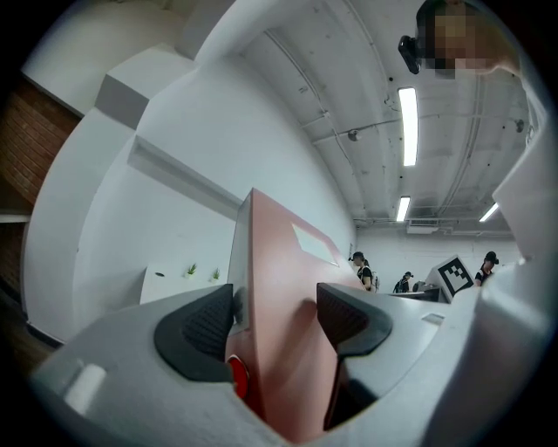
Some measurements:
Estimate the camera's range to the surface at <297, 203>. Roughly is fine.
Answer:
175 cm
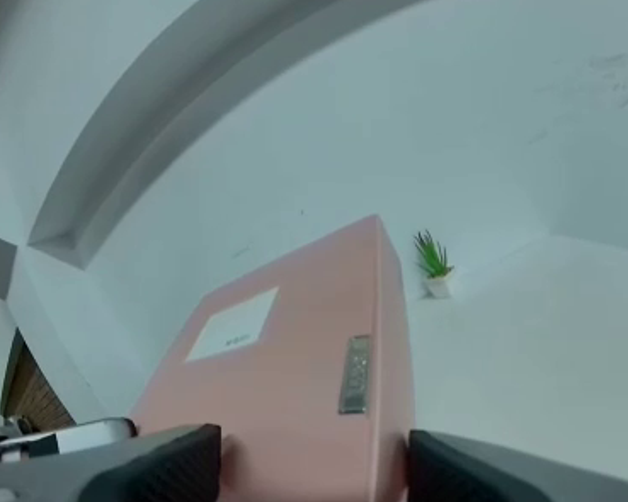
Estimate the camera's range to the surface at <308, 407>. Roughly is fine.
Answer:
8 cm
